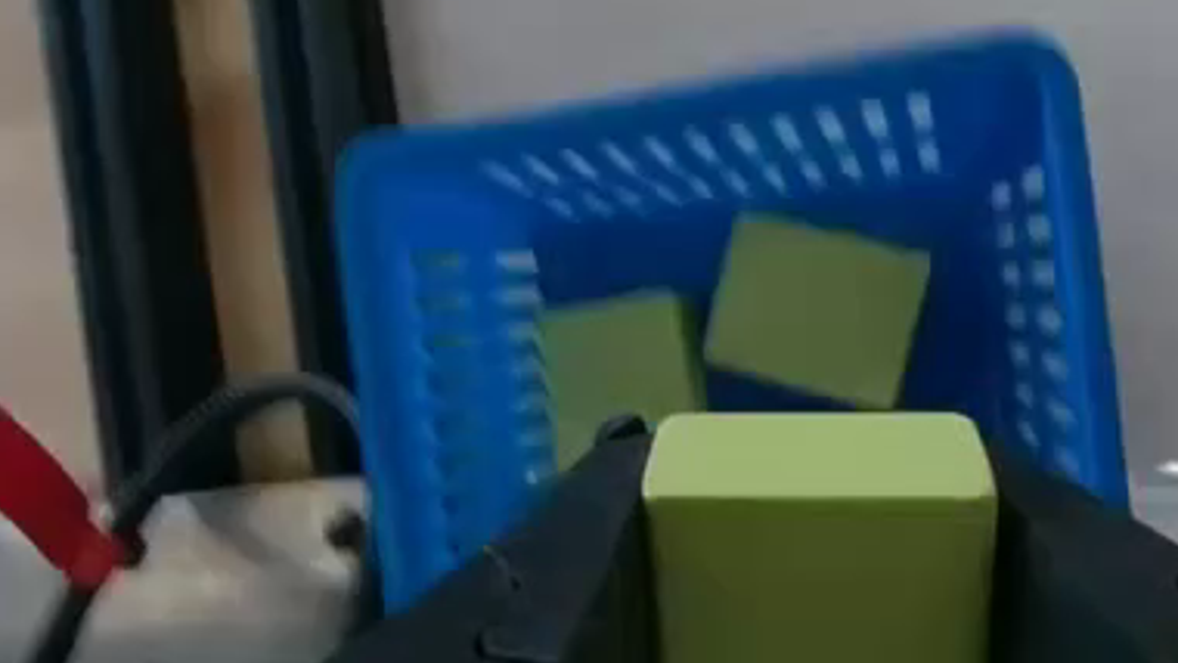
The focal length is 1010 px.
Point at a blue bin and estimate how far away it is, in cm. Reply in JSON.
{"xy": [909, 147], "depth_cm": 16.4}
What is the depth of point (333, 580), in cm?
20.9
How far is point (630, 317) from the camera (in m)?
0.186
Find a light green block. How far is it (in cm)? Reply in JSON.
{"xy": [826, 506], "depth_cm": 8.0}
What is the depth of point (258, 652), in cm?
21.4
